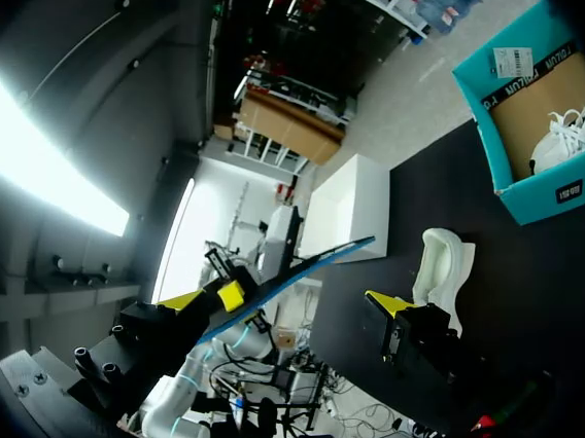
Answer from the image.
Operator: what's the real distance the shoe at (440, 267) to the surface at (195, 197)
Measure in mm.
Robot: 5322 mm
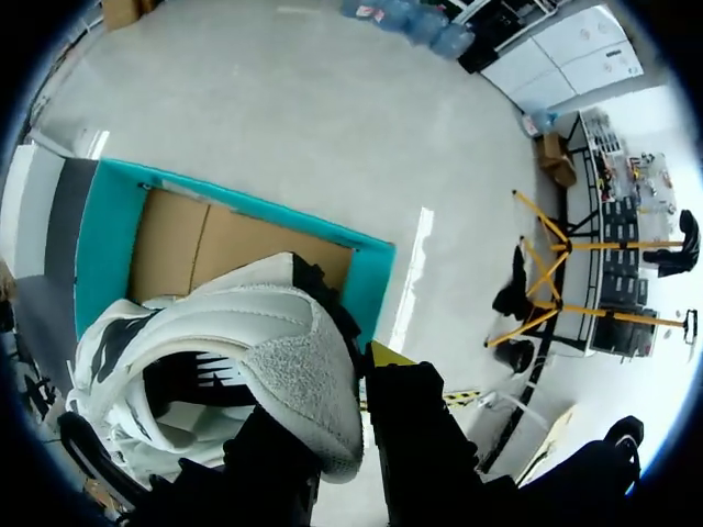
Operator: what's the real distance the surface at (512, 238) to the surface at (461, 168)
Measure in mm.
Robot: 736 mm
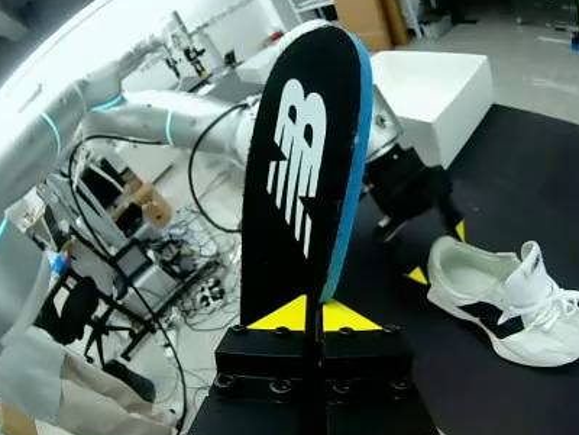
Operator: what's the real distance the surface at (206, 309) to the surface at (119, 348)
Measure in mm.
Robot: 878 mm
